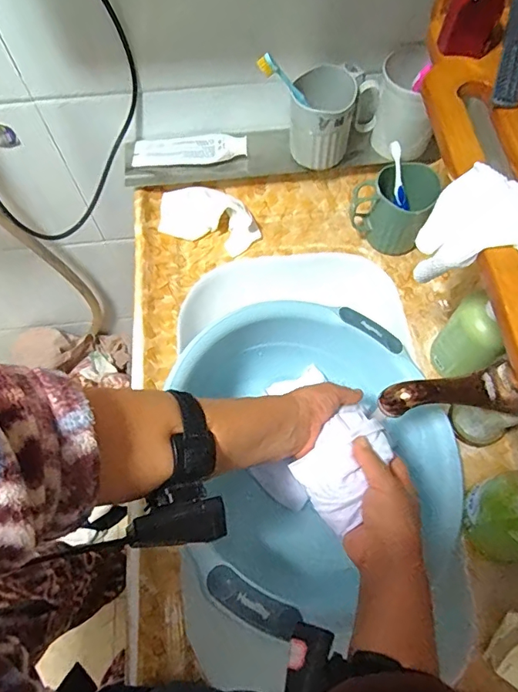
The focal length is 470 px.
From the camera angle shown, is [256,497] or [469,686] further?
[256,497]

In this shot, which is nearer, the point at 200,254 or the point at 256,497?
the point at 256,497

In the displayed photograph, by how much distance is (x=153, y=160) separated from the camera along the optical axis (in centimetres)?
71.2

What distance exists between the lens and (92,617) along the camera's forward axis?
1041mm

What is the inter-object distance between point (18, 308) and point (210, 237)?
0.723 metres

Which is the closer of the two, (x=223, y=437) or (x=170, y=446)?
(x=170, y=446)

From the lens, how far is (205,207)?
71.5 cm

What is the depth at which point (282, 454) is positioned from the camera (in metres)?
0.441

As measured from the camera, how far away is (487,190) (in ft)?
1.236

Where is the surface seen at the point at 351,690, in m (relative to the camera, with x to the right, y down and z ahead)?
(0.058, 0.216, 0.292)

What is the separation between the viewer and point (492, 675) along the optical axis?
48.6 centimetres

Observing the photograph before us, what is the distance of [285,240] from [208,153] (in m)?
0.172

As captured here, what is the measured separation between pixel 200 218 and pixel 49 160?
0.908 feet

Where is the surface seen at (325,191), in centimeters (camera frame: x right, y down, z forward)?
(10.5, -24.3, 73.9)

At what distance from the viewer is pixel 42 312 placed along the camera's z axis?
48.42 inches

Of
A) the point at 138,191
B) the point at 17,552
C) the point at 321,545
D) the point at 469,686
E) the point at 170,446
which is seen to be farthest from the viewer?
the point at 138,191

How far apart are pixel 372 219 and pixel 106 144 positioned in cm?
41.9

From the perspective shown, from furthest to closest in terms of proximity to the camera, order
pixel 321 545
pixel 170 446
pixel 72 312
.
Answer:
pixel 72 312, pixel 321 545, pixel 170 446

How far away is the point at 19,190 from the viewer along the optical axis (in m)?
0.808

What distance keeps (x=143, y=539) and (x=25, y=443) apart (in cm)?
14.1

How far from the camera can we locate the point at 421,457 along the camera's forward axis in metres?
0.593

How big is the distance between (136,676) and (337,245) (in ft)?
1.964

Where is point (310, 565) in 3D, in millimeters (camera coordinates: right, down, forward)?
(65, 275, 586)
